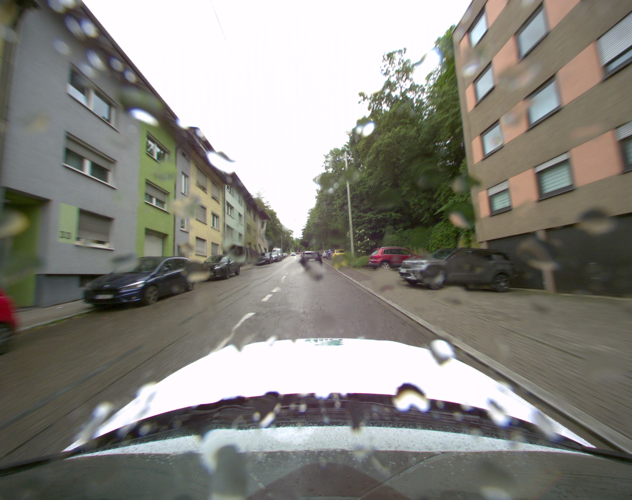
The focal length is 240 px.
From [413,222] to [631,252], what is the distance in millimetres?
16374

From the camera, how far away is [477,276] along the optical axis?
28.6ft

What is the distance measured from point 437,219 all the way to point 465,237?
769 centimetres

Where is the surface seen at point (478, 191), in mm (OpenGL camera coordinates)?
(7694, 2734, -11485)

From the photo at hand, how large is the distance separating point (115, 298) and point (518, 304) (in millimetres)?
11598

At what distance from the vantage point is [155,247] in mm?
13735

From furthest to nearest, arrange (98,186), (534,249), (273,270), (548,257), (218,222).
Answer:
(218,222) > (273,270) > (98,186) > (534,249) > (548,257)

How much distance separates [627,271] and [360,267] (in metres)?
13.8

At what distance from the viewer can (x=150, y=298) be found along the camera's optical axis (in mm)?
7873

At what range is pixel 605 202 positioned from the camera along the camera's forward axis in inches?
262

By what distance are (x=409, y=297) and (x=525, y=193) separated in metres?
6.57

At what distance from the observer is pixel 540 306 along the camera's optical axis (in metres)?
6.00

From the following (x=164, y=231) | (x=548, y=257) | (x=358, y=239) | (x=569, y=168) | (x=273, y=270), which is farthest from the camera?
(x=358, y=239)

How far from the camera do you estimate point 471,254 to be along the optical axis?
900cm

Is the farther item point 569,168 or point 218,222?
point 218,222

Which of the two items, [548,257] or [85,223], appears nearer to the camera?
[548,257]

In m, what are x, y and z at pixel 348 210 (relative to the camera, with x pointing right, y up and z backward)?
(2.61, 3.52, -22.04)

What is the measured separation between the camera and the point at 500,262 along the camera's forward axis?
353 inches

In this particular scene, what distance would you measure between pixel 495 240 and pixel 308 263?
12.6 meters

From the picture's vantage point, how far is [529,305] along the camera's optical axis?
6.10 metres

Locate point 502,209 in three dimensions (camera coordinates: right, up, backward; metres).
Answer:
(7.90, 1.66, -10.26)

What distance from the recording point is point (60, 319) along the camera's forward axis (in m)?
6.36

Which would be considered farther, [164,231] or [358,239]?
[358,239]
